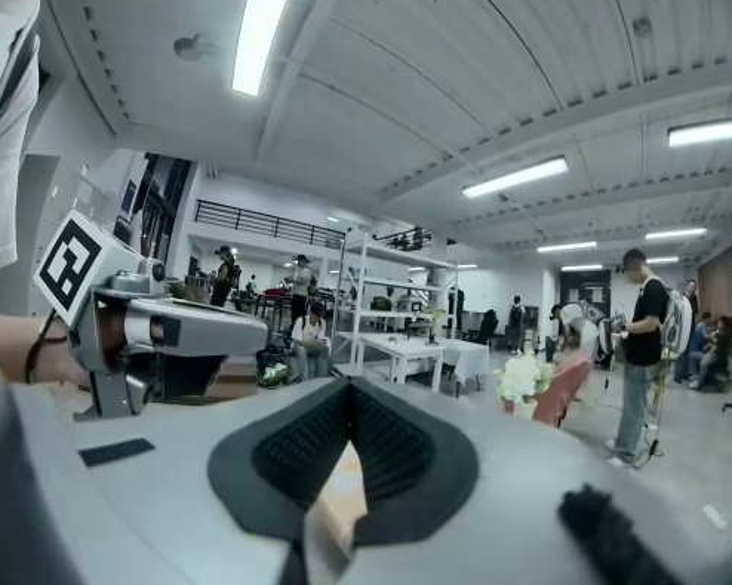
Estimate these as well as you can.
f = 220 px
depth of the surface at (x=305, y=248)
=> It's 769.8 centimetres away.
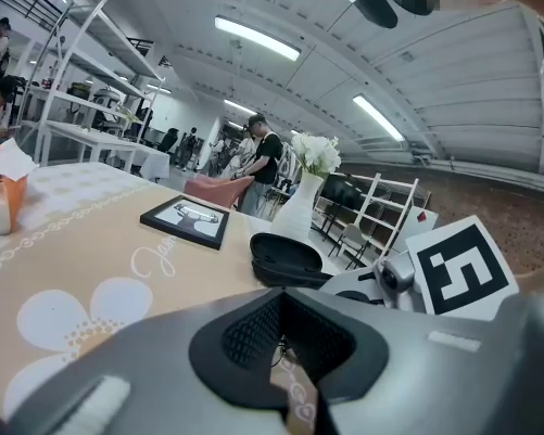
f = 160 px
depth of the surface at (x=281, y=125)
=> It's 484.9 centimetres away.
